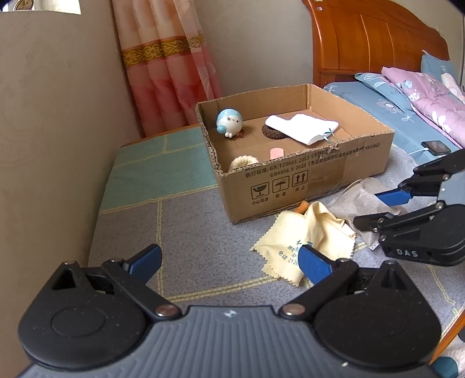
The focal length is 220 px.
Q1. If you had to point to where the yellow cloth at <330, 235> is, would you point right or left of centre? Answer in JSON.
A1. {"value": "right"}

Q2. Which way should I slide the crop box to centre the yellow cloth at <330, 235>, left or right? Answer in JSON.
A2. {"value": "right"}

